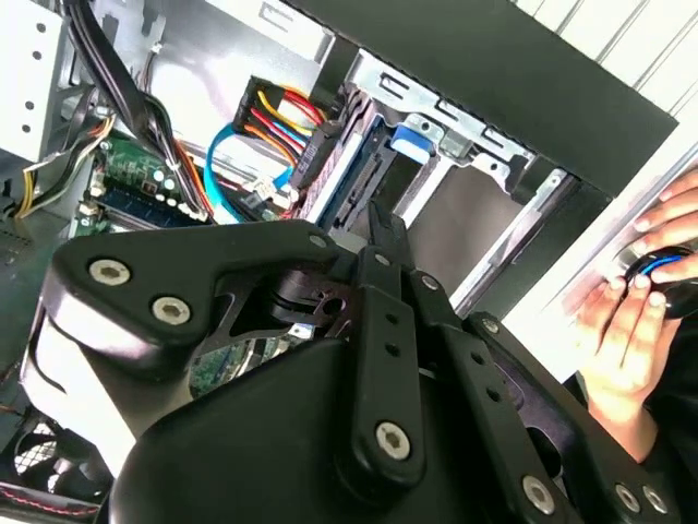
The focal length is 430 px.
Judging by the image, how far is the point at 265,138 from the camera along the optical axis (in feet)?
0.600

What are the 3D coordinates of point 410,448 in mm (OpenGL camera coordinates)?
(9, -28, -65)

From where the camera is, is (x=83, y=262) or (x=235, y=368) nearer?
(x=83, y=262)

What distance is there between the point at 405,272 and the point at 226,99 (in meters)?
0.254

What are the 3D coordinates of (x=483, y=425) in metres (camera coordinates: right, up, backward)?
(0.024, -0.030, -0.077)

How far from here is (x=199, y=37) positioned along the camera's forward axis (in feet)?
0.983

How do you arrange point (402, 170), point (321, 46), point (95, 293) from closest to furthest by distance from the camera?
1. point (95, 293)
2. point (321, 46)
3. point (402, 170)

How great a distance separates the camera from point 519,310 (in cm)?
43.5

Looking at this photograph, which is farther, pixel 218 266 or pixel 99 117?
pixel 99 117

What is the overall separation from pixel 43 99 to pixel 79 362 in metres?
0.146

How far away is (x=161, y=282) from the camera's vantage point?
74mm

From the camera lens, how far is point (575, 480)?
88mm

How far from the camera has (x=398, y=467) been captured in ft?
0.198

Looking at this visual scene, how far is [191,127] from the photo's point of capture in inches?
13.06

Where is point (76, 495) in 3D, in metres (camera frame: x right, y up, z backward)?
(-0.207, -0.180, -0.326)

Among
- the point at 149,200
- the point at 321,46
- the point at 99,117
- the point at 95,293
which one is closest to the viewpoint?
the point at 95,293

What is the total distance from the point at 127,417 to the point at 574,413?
92 millimetres

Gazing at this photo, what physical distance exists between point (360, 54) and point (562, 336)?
15.98 inches

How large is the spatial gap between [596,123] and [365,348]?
0.461 feet

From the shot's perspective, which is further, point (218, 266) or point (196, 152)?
point (196, 152)

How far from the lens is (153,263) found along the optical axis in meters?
0.077

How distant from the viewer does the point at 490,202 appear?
0.840 feet

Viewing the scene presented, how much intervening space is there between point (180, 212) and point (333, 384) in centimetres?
30.0
